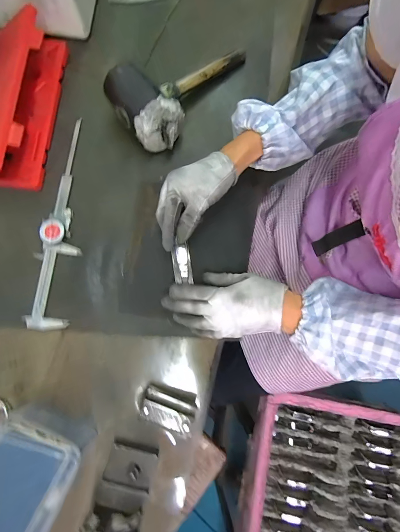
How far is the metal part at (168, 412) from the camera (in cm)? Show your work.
Endpoints: (139, 399), (196, 415)
Real size ≈ 7.8 cm
Apparent size = √((196 - 139)² + (415 - 399)²) = 59 px
Focal length ≈ 280 px
Distance from the camera = focal length · real size / apparent size = 280 · 7.8 / 59 = 37.0 cm
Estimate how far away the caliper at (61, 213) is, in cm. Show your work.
Endpoints: (81, 119), (44, 331)
Real size ≈ 32.5 cm
Apparent size = √((81 - 44)² + (331 - 119)²) = 215 px
Distance from the camera = focal length · real size / apparent size = 280 · 32.5 / 215 = 42.3 cm
